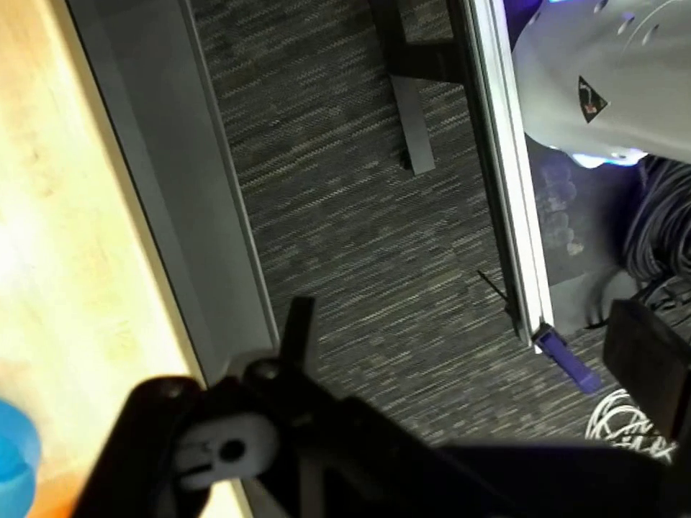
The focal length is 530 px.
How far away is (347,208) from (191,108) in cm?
51.8

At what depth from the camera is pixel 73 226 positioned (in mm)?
389

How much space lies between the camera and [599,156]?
48.8 centimetres

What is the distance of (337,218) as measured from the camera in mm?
1486

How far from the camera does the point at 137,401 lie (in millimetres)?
103

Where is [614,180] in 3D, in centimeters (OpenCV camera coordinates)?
(29.9, -8.7, 57.5)

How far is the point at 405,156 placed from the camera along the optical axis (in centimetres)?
144.9

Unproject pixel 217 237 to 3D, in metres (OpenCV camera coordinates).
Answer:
(-0.386, -0.067, 1.616)

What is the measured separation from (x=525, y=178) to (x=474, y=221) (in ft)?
3.43

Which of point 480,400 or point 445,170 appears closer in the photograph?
point 445,170

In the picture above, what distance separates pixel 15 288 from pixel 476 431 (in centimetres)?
170.1

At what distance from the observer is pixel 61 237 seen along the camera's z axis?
1.281 ft

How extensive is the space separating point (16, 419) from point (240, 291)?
1270 mm

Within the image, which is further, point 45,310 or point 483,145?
point 483,145

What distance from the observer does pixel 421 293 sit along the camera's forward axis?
1.61 m

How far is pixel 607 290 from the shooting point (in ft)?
2.10

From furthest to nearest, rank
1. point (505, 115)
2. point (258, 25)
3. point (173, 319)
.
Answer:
point (258, 25) > point (505, 115) > point (173, 319)

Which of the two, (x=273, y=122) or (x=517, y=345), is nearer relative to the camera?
(x=273, y=122)

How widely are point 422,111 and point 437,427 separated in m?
1.07

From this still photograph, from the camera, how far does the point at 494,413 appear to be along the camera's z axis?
1814 mm

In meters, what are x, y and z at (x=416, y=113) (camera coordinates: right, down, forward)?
(0.186, -0.383, 1.377)

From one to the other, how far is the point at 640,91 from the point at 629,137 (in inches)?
1.87

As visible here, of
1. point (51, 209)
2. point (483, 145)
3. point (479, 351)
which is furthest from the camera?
point (479, 351)
